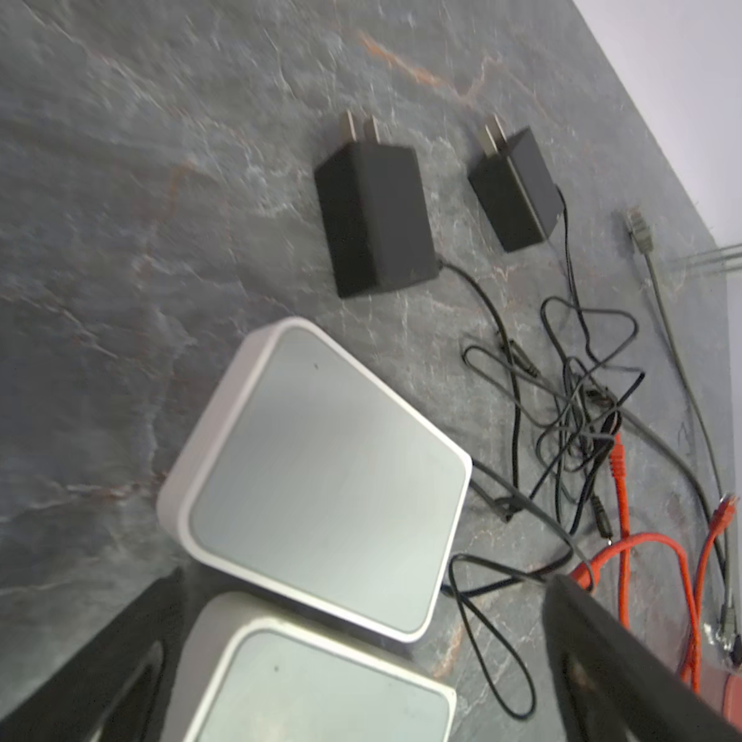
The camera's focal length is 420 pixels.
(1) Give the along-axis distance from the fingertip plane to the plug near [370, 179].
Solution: 98 millimetres.
